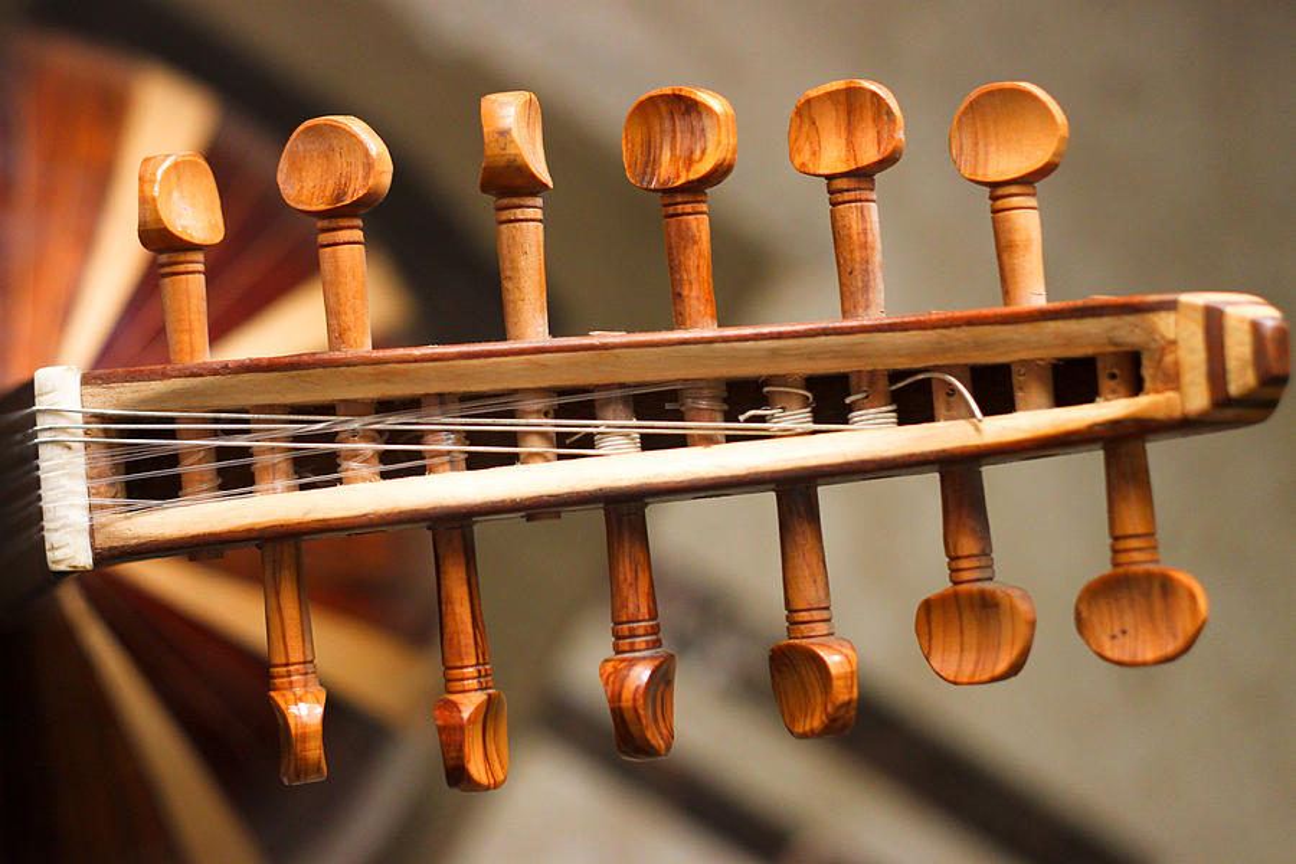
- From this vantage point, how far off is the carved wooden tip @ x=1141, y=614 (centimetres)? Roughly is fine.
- approximately 37 cm
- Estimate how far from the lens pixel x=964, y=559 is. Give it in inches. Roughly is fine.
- approximately 15 in
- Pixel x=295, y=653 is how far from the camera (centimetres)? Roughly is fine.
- approximately 40 cm
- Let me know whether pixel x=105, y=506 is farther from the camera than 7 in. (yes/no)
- yes
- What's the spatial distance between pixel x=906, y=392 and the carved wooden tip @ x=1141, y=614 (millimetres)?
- approximately 59 mm
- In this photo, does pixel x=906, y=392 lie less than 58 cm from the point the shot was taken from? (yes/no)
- yes
